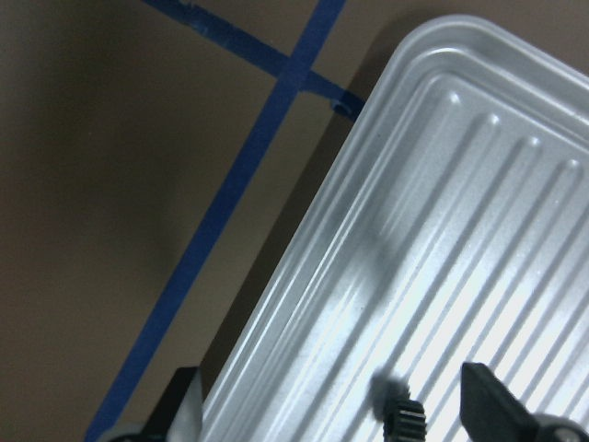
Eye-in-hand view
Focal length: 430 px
Prompt: How much distance separates the camera from the point at 180,402? Use centimetres.
Response: 12.3

Prompt: What's the range from the camera to the point at 274,147? Use centimetres.
Response: 18.2

Prompt: Checking: how far is the point at 274,147 from the point at 116,353? Use centimetres.
Response: 11.6

Prompt: Camera distance of the point at 287,55? Use centimetres.
Response: 17.9

Prompt: Would you say the point at 21,386 lies more than 8 centimeters from where the camera is?
Response: yep

Prompt: From where this photo was taken, how far away is the point at 290,17? Use centimetres.
Response: 17.7

Prompt: Camera distance of the point at 116,353? Use centimetres.
Response: 19.2

Prompt: From this vantage point, how far off is the point at 576,193? Use centimetres.
Response: 17.9

